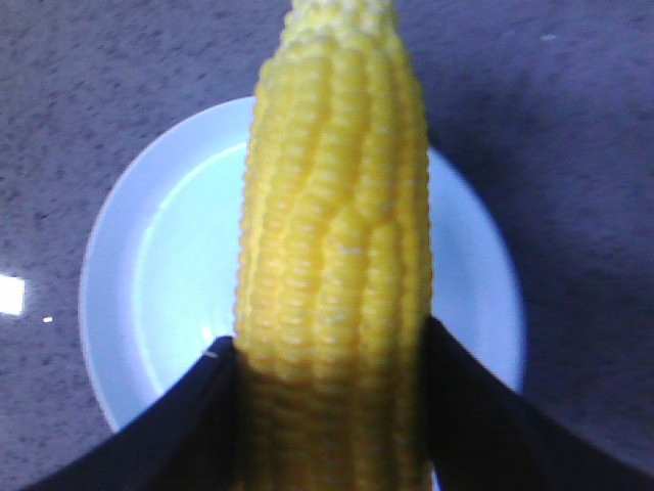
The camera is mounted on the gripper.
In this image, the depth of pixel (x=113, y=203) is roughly 229 millimeters.
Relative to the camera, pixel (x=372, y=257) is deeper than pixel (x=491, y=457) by 30 millimeters.
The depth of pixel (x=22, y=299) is 258 millimeters.
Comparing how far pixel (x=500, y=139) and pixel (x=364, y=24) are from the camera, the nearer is pixel (x=364, y=24).
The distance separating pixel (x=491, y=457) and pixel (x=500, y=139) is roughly 173 millimeters.
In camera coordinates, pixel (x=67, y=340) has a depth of 251 millimeters.
